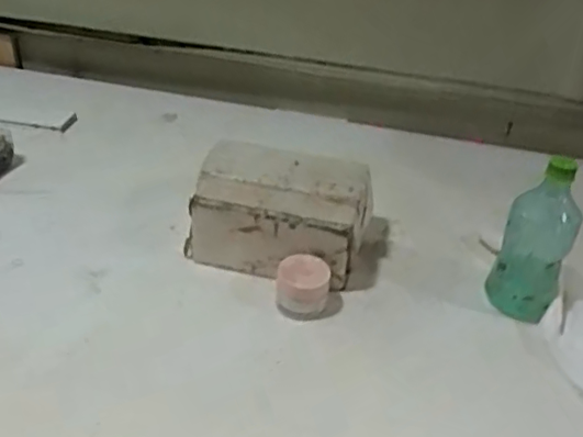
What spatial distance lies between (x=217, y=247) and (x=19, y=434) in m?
0.307

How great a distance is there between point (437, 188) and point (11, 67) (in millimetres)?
937

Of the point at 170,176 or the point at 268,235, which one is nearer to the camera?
the point at 268,235

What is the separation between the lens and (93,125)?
1.113m

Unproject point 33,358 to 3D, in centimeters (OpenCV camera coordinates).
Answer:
(-28.5, 15.5, 69.6)

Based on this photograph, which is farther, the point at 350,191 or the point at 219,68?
the point at 219,68

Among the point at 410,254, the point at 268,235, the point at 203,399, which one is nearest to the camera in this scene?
the point at 203,399

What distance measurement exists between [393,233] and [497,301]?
0.588 ft

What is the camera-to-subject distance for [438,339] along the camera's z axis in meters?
0.750

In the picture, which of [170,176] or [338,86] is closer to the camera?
[170,176]

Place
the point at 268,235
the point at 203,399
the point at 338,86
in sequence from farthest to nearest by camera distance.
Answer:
the point at 338,86
the point at 268,235
the point at 203,399

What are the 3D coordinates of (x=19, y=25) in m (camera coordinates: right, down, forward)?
(-0.574, -0.406, 1.329)

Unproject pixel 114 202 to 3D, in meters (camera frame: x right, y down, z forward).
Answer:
(-0.253, -0.023, 0.906)

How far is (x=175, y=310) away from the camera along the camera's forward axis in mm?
734

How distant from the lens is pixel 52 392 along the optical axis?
66.6cm

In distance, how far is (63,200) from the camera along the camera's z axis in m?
0.930

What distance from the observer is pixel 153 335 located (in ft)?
2.317

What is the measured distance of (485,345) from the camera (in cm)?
74.3

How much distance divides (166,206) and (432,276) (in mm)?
376

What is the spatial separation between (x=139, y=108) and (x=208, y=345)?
659 millimetres

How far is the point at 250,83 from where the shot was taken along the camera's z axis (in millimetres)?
1253

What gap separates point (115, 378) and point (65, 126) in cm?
60.7

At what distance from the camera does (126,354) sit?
691 millimetres
